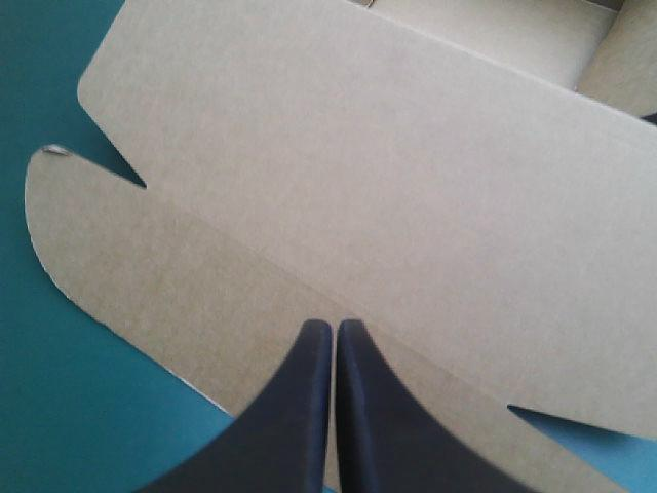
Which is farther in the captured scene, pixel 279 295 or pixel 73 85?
pixel 73 85

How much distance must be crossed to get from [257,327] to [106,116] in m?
0.213

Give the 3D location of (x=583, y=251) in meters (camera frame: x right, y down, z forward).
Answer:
(0.159, 0.018, 0.317)

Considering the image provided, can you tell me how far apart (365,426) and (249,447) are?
0.018 meters

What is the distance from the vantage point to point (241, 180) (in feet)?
1.243

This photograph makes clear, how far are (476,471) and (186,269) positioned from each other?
327 millimetres

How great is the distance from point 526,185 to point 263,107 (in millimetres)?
193

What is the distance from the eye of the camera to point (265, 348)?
342mm

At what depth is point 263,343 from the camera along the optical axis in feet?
1.128

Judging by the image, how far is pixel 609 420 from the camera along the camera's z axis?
30.5 centimetres

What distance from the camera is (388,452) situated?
68 millimetres

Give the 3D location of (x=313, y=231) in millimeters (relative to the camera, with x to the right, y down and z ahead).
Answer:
(-10, 7, 373)

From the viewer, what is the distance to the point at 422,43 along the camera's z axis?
1.145 ft

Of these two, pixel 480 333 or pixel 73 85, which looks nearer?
pixel 480 333

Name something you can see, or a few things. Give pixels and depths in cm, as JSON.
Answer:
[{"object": "lid", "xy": [390, 175], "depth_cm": 35.3}]

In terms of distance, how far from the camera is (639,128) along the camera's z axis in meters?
0.309

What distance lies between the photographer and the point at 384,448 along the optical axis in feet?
0.229
